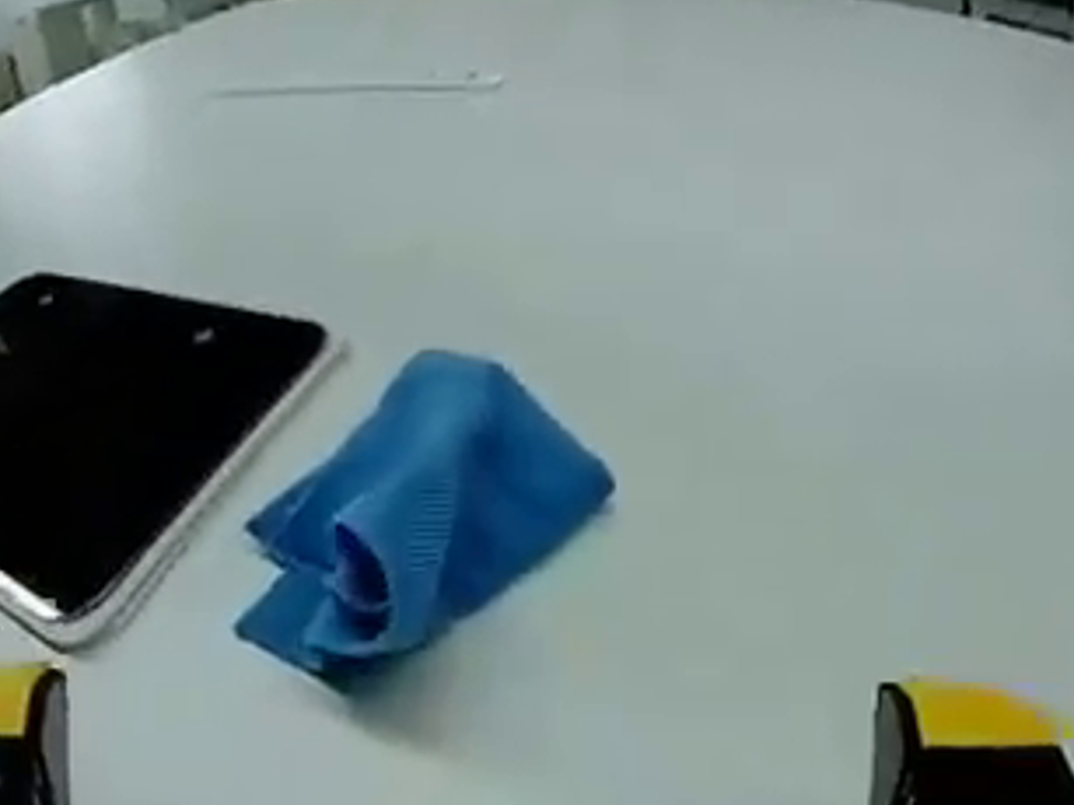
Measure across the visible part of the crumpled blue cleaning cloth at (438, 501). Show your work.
Physical span ≈ 9.9 cm
Edge pixels: (280, 661), (537, 403)
Span in the image = sqrt((537 - 280)^2 + (661 - 403)^2) = 364 px
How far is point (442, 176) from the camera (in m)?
0.411
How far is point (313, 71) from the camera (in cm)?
65.6
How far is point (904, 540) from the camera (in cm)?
17.9
